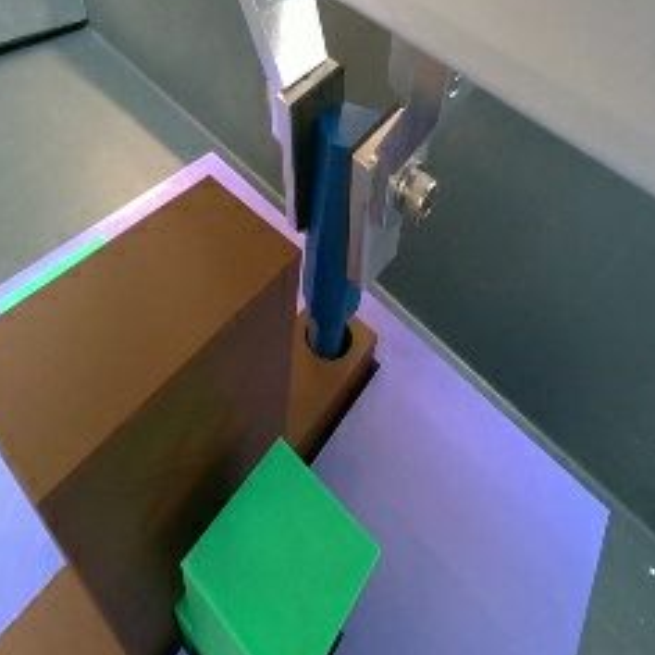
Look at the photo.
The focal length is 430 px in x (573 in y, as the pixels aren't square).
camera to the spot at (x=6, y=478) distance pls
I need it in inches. Approximately 5.3in.
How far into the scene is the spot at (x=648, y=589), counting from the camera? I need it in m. 0.222m from the camera.
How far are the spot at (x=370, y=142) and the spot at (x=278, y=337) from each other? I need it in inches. It comes to 2.3in.
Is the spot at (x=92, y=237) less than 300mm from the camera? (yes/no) yes
